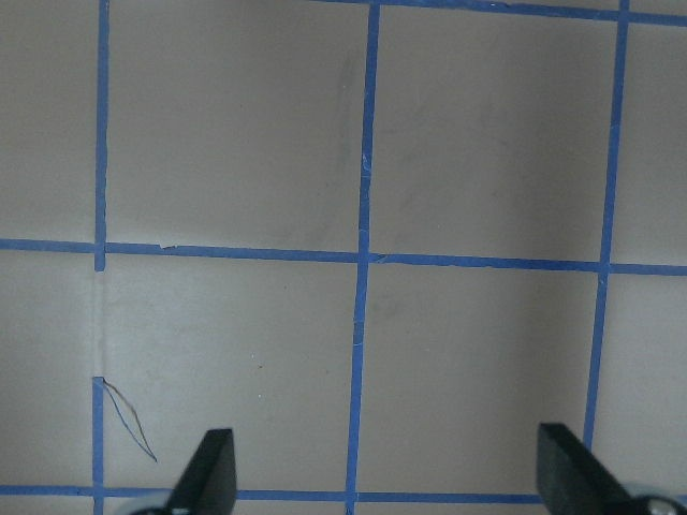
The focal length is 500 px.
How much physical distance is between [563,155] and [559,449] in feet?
1.34

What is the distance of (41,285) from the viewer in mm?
464

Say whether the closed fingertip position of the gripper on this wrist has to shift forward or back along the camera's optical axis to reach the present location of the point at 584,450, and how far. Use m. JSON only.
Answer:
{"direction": "back", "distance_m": 0.033}

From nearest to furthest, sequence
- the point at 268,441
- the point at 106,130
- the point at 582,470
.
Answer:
1. the point at 582,470
2. the point at 106,130
3. the point at 268,441

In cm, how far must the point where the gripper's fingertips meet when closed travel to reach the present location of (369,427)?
35.2

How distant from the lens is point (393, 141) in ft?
1.54

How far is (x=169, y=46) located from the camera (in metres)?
0.45

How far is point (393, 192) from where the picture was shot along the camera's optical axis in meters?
0.47

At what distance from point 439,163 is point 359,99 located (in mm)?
97

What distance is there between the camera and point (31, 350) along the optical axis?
18.45 inches

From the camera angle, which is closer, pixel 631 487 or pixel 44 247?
pixel 44 247

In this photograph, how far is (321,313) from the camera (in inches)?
18.92

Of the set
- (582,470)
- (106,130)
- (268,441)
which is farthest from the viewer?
(268,441)

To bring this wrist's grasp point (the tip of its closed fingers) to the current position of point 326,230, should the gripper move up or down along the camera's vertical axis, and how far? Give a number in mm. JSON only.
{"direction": "up", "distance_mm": 83}

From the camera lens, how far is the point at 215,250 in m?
0.47

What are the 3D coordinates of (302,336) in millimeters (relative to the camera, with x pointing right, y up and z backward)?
(-46, -80, -481)

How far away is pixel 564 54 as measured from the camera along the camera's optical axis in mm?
471

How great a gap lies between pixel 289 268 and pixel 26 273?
245 millimetres

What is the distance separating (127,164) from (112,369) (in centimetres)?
19.5

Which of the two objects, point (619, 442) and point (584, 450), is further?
point (619, 442)

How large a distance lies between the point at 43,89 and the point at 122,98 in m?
0.07

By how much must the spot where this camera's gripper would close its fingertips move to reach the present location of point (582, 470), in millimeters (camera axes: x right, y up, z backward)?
(45, 8, 41)

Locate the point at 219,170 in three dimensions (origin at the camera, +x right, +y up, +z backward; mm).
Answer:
(-122, 79, -463)

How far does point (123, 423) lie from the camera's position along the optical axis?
1.571 ft

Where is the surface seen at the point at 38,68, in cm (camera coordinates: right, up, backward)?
(-28.3, 16.9, -44.7)

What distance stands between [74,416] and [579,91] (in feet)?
1.89

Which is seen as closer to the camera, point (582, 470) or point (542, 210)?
point (582, 470)
